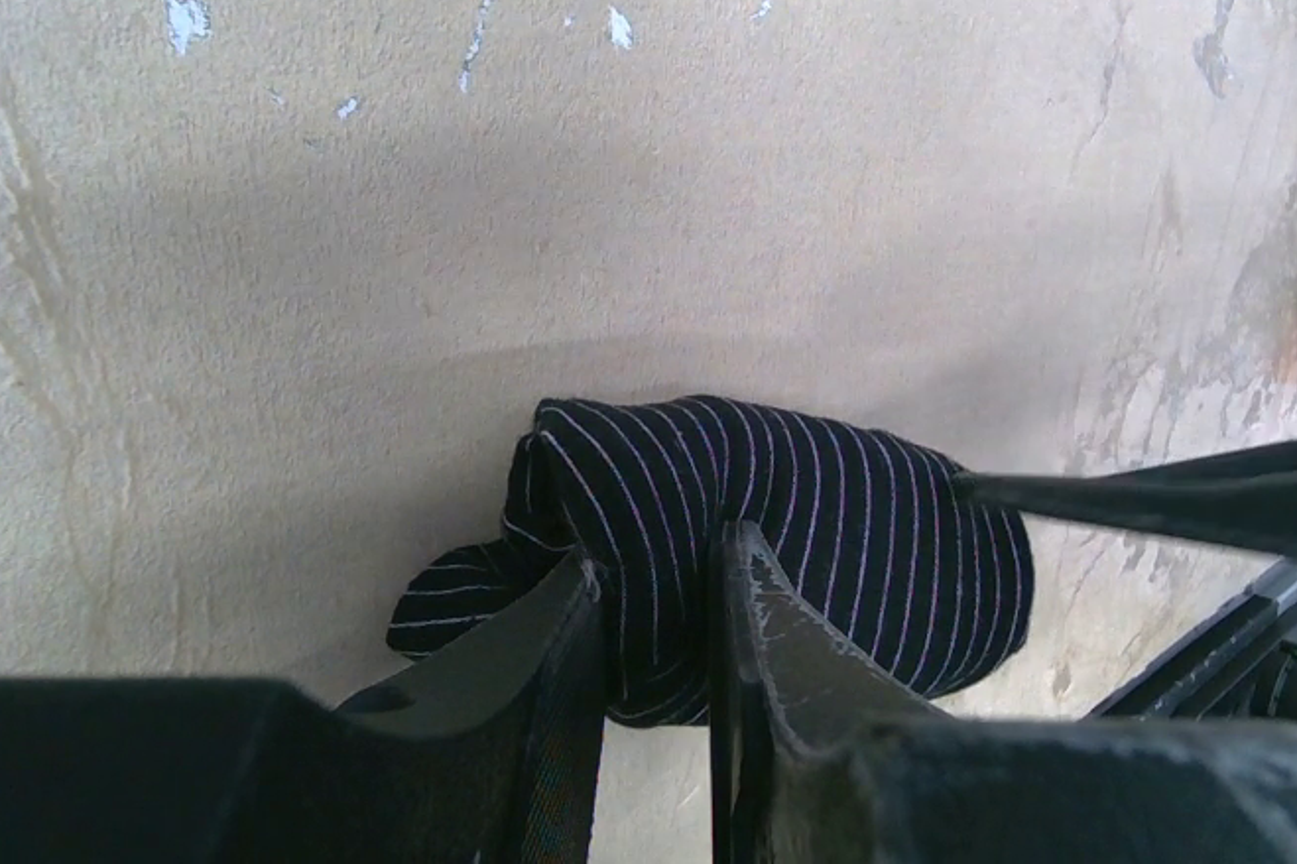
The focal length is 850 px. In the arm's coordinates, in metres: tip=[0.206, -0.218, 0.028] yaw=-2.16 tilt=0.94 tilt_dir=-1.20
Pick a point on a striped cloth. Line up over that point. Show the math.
Striped cloth: pixel (632, 479)
Spot straight below the gripper: (678, 542)
Error right in the picture ≈ -0.011 m
Error up in the picture ≈ 0.013 m
Picture right, in the arm's axes = (cos(yaw), sin(yaw)) = (cos(-2.16), sin(-2.16)) = (-0.556, -0.831)
Picture up, in the arm's axes = (-sin(yaw), cos(yaw)) = (0.831, -0.556)
Move = error right * picture right + error up * picture up = -0.011 * (-0.556, -0.831) + 0.013 * (0.831, -0.556) = (0.017, 0.002) m
New position = tip + move = (0.206, -0.218) + (0.017, 0.002) = (0.223, -0.216) m
Length of the move = sqrt(0.017^2 + 0.002^2) = 0.017 m
Lined up already (within 0.02 m)? 0.017 < 0.02, so yes
